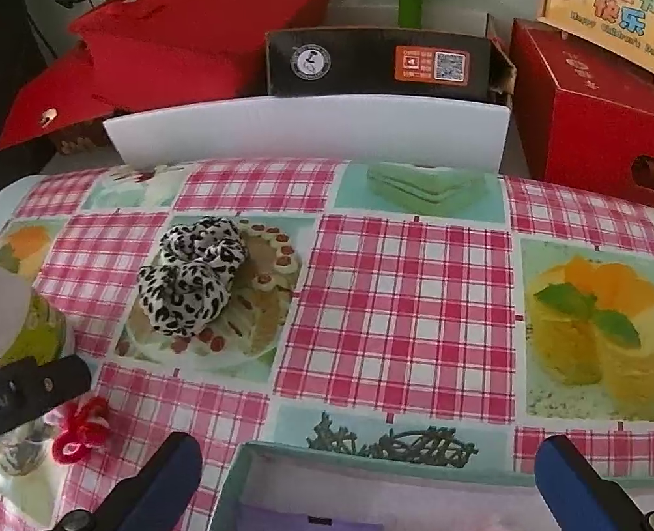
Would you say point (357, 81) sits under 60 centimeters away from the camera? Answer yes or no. Yes.
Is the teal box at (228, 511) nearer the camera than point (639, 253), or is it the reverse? The teal box at (228, 511).
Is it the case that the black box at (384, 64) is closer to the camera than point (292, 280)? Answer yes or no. No.
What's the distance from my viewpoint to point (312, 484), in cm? Approx. 15.8 centimeters.
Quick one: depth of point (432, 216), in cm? Approx. 25.0 centimeters.
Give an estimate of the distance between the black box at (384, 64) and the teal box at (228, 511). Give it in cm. Approx. 30.8 centimeters.
